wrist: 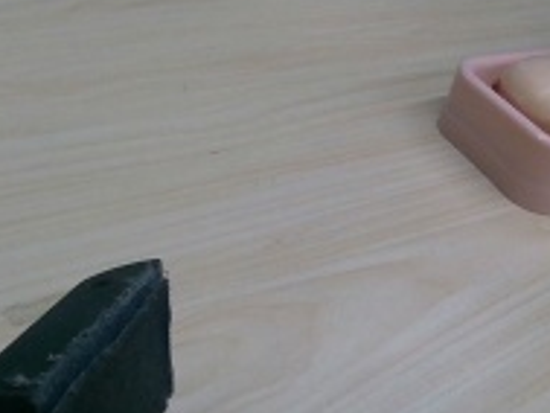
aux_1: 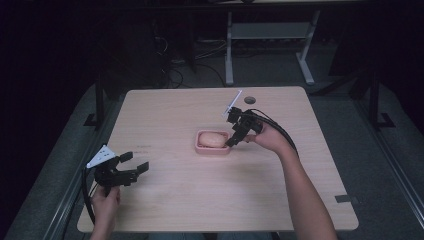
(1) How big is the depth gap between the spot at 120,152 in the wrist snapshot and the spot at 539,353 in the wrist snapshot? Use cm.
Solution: about 6 centimetres
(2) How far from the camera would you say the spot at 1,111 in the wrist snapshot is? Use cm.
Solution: about 29 centimetres
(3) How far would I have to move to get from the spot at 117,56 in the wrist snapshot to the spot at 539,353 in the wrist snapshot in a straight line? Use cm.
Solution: about 24 centimetres
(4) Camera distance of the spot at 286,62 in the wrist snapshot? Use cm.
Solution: about 35 centimetres
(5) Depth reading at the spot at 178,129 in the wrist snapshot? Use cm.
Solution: about 29 centimetres
